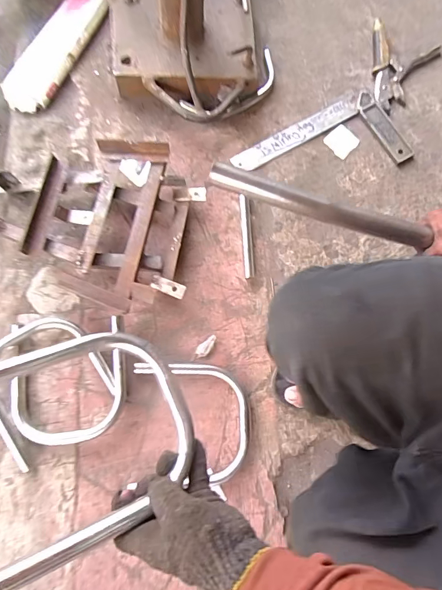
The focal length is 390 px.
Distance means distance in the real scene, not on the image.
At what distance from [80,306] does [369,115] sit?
2.417 feet

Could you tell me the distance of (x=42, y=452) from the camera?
0.665 metres

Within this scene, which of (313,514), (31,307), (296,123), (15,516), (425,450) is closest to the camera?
(425,450)

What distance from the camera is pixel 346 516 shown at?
0.428 metres

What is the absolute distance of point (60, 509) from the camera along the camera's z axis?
646 mm

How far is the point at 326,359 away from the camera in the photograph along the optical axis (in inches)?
13.27

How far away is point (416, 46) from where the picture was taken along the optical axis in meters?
0.923

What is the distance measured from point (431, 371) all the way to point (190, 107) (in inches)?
28.39

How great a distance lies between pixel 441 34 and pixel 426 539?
1.070 m

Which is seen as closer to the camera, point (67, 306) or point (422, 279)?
point (422, 279)

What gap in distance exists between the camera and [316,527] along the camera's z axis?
1.436ft

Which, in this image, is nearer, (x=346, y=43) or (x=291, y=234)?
(x=291, y=234)

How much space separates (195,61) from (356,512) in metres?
0.823

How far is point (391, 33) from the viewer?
927mm

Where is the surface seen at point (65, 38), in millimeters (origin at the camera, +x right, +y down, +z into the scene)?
(-341, -560, 837)

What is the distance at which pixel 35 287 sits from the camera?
0.736 meters

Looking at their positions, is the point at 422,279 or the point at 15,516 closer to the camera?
the point at 422,279

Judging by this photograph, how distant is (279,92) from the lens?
86.8 cm

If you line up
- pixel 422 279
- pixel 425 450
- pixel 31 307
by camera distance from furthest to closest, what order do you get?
1. pixel 31 307
2. pixel 425 450
3. pixel 422 279

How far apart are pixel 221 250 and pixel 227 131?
0.882 feet

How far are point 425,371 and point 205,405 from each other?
44.9 cm

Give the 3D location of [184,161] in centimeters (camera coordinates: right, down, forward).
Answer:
(-7.8, -28.2, 81.9)

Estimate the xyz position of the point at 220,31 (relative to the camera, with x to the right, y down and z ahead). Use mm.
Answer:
(-2, -557, 817)
